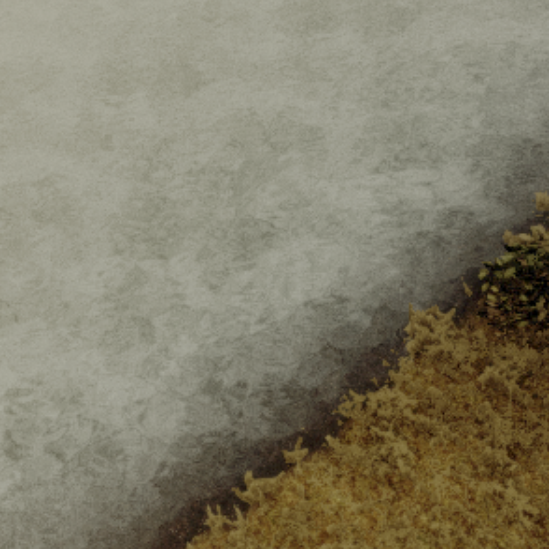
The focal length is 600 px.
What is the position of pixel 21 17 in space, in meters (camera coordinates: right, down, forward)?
(-7.67, -7.80, 16.70)

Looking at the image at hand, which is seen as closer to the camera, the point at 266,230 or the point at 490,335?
the point at 490,335

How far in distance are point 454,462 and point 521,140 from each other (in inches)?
247

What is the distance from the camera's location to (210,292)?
33.8 feet

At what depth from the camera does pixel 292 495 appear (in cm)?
811

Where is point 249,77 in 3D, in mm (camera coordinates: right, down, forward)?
(-650, -4600, 13775)

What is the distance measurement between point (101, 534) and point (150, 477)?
0.98m

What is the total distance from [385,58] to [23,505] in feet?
37.4

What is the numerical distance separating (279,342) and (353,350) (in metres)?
1.12

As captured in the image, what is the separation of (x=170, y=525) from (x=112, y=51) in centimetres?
1201

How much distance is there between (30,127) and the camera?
1351 cm

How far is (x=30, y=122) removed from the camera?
1364cm

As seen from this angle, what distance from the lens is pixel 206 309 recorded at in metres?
10.1

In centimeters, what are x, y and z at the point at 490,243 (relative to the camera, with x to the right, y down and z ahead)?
(334, -53, 1030)

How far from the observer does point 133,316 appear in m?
10.1

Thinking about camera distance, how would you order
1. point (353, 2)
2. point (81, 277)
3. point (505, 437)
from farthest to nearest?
point (353, 2), point (81, 277), point (505, 437)

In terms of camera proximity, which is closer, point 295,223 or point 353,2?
point 295,223

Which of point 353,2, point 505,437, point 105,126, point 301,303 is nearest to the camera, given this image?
point 505,437

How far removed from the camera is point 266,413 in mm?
8858

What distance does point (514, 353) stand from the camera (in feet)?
28.4

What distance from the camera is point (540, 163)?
11.3m

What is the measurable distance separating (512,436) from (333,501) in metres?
2.35

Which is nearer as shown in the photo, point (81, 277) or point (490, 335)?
point (490, 335)
